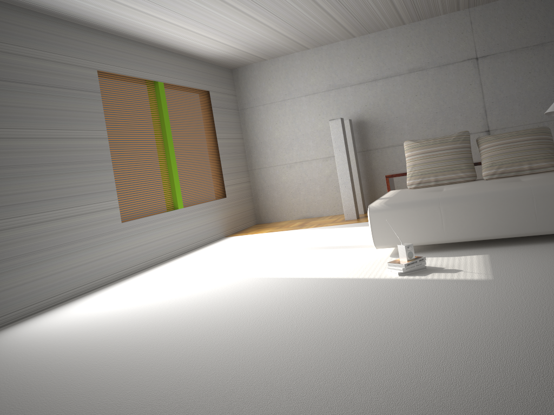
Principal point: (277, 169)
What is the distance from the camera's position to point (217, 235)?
807 cm

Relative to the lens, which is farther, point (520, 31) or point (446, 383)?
point (520, 31)

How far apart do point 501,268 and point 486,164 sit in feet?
6.88

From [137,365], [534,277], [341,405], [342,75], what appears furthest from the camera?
[342,75]

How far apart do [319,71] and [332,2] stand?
96.0 inches

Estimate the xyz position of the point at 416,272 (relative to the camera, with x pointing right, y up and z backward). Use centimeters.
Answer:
(115, -84, -393)

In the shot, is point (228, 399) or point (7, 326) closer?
point (228, 399)

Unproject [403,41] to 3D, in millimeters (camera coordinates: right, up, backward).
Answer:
(2197, 2218, -8316)

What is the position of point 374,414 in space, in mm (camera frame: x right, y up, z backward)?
(383, -967, -1886)

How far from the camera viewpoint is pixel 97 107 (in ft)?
19.3

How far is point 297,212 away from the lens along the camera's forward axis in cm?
922

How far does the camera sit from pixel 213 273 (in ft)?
17.2

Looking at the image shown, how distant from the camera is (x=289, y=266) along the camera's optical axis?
16.3 feet

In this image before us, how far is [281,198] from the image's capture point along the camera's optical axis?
9326 mm

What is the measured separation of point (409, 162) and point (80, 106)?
13.2 feet

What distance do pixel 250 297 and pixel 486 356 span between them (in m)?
2.12

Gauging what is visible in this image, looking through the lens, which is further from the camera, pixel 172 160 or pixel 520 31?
pixel 520 31

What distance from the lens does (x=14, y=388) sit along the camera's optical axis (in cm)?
278

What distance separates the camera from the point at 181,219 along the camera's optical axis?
7.16 m

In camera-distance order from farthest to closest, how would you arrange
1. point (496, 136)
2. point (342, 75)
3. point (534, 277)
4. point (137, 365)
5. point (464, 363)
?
point (342, 75)
point (496, 136)
point (534, 277)
point (137, 365)
point (464, 363)

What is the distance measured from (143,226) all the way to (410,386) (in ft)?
16.0

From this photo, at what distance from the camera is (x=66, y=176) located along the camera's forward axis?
5258 millimetres

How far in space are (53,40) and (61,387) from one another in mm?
4025
